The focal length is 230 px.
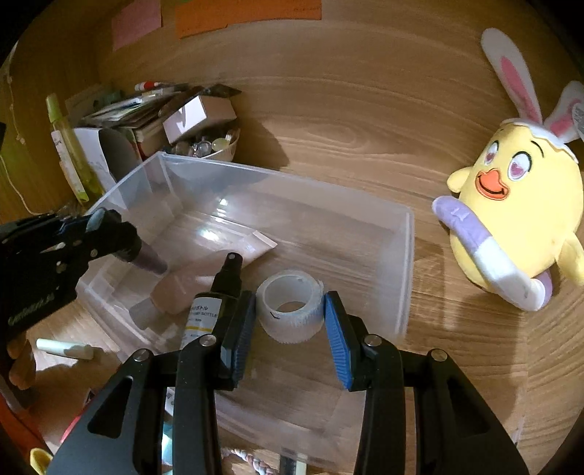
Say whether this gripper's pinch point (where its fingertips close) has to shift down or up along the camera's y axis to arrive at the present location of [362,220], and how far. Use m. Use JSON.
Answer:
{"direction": "up", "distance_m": 0.053}

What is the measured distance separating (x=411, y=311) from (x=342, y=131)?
0.717ft

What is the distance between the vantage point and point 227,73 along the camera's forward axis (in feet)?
0.760

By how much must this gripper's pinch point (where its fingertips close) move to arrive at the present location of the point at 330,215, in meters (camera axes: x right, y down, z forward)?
(0.033, -0.058, 0.048)

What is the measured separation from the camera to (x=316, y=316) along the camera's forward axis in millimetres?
111

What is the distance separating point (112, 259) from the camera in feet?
0.580

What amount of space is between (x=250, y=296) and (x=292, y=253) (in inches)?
4.15

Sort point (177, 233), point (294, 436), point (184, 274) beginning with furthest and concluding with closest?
1. point (177, 233)
2. point (184, 274)
3. point (294, 436)

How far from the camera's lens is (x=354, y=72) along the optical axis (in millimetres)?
191

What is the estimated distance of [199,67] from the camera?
0.751 ft

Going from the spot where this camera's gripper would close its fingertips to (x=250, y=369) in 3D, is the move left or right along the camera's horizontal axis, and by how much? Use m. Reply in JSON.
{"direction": "left", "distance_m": 0.028}

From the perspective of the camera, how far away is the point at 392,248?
0.157 metres

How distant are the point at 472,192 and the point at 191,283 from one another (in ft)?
0.869

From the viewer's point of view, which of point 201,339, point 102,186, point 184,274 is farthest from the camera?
point 102,186

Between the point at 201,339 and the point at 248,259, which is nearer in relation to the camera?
the point at 201,339

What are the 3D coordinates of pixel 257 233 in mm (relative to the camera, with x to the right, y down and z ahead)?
(-29, -9, 219)

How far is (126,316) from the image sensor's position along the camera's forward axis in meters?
0.164

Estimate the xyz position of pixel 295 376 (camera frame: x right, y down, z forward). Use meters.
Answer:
(0.006, 0.095, 0.139)

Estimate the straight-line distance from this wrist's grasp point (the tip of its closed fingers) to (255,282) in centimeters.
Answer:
6.8

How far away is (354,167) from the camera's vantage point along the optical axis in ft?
0.921

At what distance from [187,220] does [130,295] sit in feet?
0.355

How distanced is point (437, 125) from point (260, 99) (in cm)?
22.6

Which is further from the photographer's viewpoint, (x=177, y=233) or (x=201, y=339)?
(x=177, y=233)

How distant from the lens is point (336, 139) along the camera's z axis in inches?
10.34

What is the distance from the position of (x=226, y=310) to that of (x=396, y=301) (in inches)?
3.89

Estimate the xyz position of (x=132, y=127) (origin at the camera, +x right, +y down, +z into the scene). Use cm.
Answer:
(-19.5, -14.4, 20.5)
